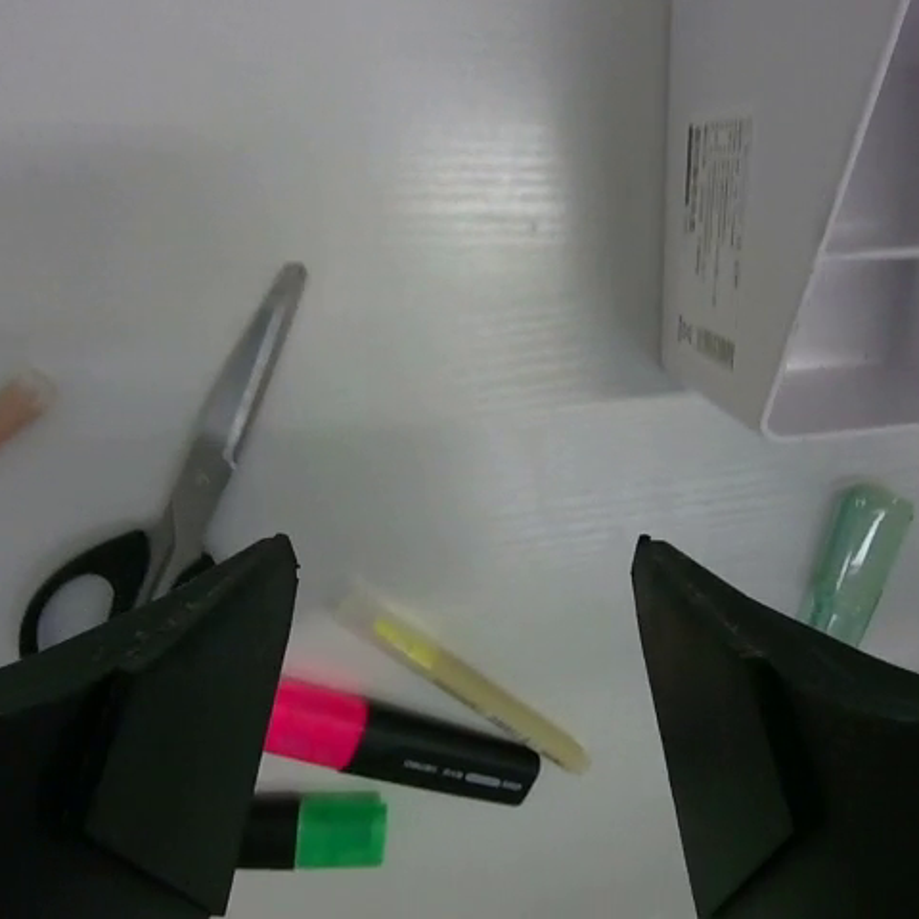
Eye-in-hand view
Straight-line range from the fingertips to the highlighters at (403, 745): 141 millimetres.
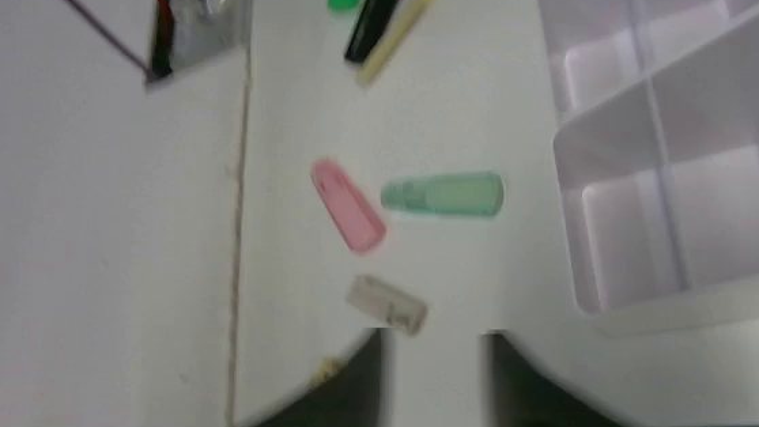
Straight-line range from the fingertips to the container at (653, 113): 144 millimetres.
